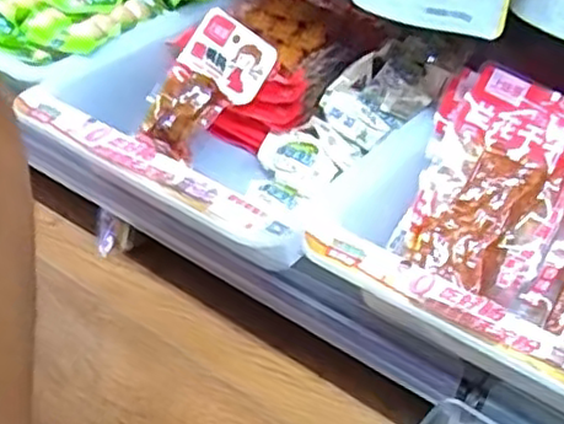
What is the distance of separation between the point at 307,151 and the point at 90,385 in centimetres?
24.4

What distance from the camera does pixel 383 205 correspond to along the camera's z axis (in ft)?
1.754

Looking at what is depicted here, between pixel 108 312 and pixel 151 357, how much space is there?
0.062 m

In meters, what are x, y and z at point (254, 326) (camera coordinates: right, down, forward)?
(-0.023, 0.096, 0.638)

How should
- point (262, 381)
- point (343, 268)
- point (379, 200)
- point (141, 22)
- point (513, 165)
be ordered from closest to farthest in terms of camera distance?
1. point (343, 268)
2. point (513, 165)
3. point (379, 200)
4. point (262, 381)
5. point (141, 22)

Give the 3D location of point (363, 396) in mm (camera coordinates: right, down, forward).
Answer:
(63, 143, 584)

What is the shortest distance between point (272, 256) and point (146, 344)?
0.169 meters

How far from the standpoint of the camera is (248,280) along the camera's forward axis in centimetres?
54.1

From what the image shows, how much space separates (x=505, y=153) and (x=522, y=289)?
0.091 metres

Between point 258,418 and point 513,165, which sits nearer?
point 513,165

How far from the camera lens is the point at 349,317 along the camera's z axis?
1.626 ft

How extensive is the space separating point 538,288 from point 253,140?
263mm

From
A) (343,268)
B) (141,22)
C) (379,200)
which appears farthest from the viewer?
(141,22)

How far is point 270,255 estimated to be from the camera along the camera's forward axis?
516mm

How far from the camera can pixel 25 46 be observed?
25.35 inches

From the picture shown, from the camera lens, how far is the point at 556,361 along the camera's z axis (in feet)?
1.256

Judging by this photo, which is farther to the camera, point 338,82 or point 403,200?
point 338,82

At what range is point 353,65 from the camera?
0.625m

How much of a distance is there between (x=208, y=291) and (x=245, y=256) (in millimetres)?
140

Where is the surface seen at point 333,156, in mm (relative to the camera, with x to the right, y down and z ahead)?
(40, -42, 590)

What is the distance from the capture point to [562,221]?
18.94 inches

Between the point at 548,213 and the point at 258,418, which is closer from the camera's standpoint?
the point at 548,213

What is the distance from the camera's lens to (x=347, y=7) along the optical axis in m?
0.682
